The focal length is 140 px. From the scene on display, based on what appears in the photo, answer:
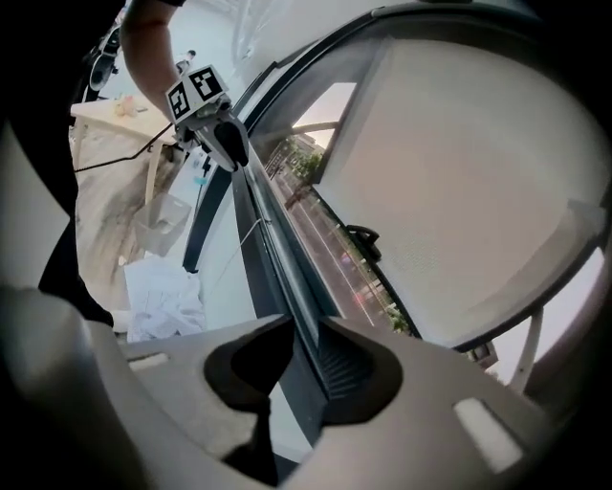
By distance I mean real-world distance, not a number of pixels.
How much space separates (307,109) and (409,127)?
360mm

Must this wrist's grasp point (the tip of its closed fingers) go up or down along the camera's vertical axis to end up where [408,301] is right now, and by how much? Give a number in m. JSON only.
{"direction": "down", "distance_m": 0.113}

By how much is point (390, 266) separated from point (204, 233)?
2.762 feet

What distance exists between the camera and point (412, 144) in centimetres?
30.5

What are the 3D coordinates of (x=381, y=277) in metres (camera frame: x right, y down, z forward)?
(0.227, 0.102, 0.406)

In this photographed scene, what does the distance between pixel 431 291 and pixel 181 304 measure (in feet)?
3.13

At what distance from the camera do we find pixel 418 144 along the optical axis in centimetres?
29.3

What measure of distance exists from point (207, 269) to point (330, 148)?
0.81m

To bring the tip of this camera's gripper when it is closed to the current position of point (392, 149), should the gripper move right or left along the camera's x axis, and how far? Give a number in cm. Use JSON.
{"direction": "right", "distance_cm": 27.2}

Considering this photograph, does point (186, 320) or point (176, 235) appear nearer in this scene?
point (186, 320)

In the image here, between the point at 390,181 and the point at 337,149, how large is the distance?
0.29 m

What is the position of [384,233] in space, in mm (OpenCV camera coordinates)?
(245, -33, 419)

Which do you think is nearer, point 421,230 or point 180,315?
point 421,230

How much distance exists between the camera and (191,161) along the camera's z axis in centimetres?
161.3

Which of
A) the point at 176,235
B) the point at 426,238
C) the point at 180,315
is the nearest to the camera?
the point at 426,238

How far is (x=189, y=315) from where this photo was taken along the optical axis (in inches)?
20.93

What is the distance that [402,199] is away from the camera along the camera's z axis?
36.5cm

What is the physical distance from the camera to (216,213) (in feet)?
1.99

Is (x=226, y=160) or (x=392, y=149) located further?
(x=392, y=149)

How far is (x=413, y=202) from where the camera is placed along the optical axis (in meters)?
0.34

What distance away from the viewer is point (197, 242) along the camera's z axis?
687 mm

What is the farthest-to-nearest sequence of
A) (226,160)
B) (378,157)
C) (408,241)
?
(378,157) → (408,241) → (226,160)

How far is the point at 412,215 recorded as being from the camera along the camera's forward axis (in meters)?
0.34

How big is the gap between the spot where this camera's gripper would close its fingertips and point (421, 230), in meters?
0.39

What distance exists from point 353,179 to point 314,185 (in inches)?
8.73

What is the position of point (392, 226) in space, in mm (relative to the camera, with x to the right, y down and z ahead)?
(260, -52, 397)

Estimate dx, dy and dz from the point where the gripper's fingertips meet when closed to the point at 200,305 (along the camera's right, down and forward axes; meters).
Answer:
(-0.537, 0.265, 0.501)
